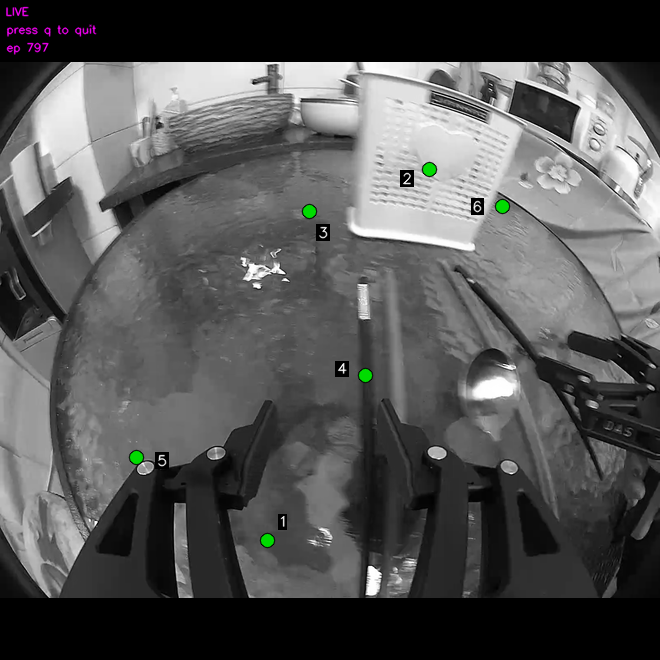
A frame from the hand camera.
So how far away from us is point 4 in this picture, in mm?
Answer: 144 mm.
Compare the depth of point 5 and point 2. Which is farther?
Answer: Point 2.
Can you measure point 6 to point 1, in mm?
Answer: 556 mm.
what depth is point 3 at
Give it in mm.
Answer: 254 mm.
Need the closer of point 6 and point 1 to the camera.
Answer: Point 1.
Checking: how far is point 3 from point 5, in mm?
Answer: 274 mm.
